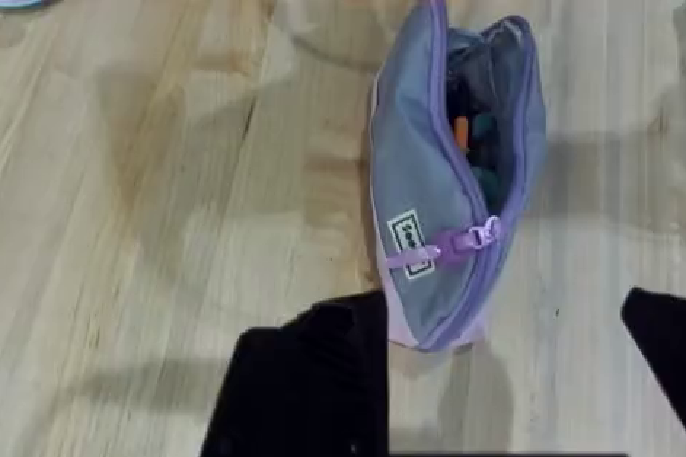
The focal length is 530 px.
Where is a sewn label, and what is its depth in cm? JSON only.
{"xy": [405, 224], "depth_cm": 32.5}
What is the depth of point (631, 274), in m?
0.413
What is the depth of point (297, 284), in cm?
35.5
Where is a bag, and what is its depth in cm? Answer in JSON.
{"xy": [440, 191], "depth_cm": 30.0}
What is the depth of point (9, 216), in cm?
32.8
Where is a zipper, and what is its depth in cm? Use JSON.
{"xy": [446, 332], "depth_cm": 31.8}
